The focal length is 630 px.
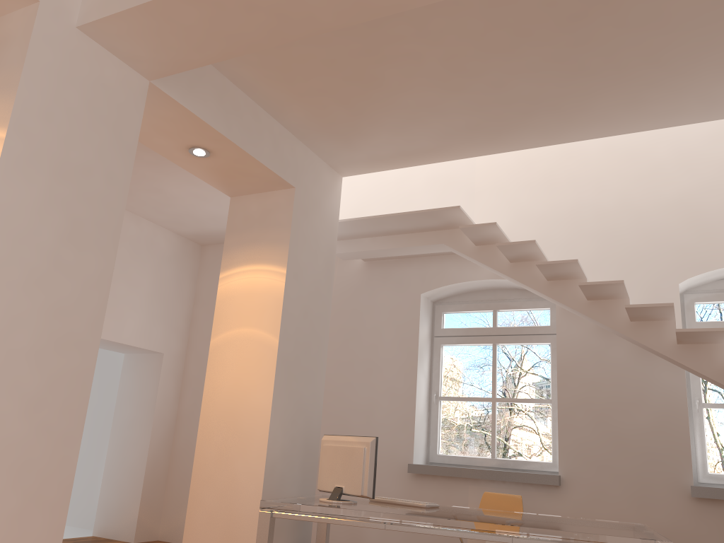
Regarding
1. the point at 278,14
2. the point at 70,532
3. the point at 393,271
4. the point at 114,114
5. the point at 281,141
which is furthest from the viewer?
the point at 70,532

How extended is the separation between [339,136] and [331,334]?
8.00 ft

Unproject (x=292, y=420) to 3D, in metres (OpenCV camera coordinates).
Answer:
(-0.51, 1.09, 4.60)

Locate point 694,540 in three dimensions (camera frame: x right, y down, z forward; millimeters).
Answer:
(2469, 1996, 4653)

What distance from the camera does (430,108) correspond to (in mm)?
4361

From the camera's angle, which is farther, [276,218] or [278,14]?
[276,218]

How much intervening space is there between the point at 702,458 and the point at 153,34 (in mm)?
5031

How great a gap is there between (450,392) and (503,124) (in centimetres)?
436

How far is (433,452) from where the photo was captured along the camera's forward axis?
6.07 metres

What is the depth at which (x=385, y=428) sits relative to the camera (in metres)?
6.00

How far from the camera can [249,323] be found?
4.68 metres

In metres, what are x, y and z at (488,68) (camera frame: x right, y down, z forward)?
(0.78, -1.25, 3.88)

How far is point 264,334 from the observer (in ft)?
15.0

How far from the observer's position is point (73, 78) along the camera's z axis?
3.09m

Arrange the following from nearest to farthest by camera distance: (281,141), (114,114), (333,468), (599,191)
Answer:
(114,114) → (333,468) → (281,141) → (599,191)

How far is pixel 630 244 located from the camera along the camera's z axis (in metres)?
5.46

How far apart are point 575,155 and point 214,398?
3926 mm

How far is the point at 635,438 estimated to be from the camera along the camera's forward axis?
16.5ft

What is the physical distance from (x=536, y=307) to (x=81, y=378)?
426 cm

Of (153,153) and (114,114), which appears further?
(153,153)

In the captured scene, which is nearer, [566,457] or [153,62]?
[153,62]

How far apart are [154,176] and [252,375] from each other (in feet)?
7.77

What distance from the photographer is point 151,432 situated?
685cm
